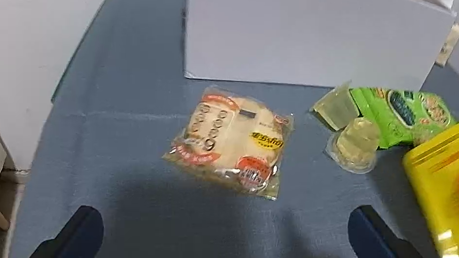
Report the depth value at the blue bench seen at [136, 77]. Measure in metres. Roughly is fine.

Approximately 0.28 metres.

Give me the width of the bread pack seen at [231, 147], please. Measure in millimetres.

It's about 74 millimetres across.

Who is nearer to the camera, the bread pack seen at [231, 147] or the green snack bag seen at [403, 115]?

I'd say the bread pack.

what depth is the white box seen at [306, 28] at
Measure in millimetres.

The depth is 252 millimetres.

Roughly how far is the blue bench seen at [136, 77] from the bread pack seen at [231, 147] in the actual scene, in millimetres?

Just about 130 millimetres.

